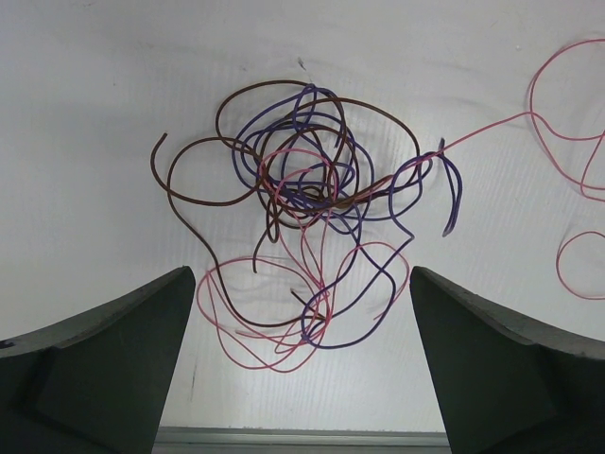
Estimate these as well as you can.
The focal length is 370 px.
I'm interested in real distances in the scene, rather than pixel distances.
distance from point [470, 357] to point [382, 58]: 7 inches
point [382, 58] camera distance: 9 inches
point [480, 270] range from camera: 11 inches
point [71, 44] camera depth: 8 inches
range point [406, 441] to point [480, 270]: 7 inches
